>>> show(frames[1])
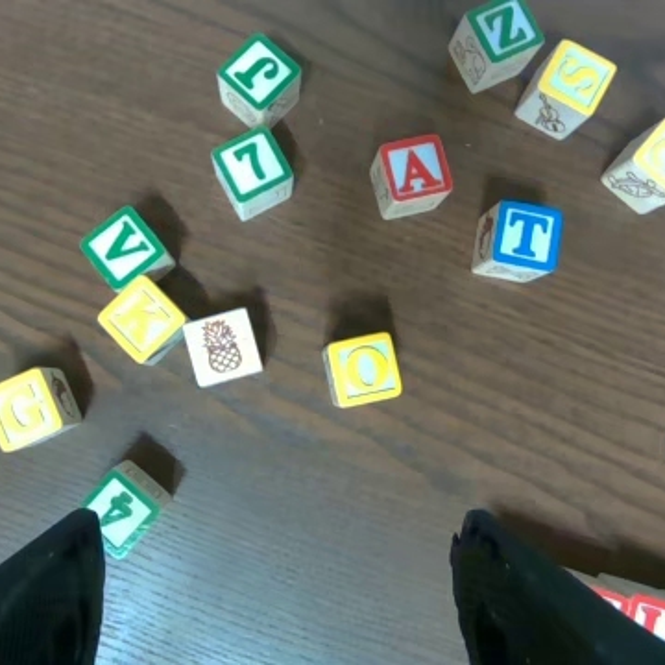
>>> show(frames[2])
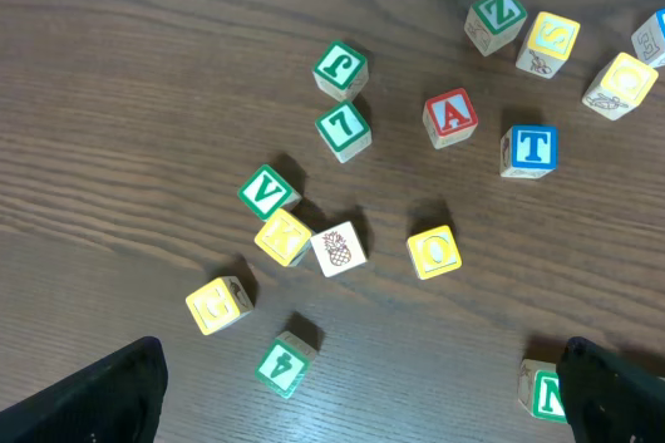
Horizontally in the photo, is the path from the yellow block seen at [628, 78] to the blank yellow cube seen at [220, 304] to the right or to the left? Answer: Left
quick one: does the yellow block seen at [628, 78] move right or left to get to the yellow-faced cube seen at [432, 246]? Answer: Left
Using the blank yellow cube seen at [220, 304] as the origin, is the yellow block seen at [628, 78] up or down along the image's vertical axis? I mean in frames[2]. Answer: Up
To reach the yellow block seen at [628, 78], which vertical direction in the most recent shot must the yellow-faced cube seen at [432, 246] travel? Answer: Up
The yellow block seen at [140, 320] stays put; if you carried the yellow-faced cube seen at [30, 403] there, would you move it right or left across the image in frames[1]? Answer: Right
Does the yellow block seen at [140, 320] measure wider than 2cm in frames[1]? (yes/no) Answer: Yes
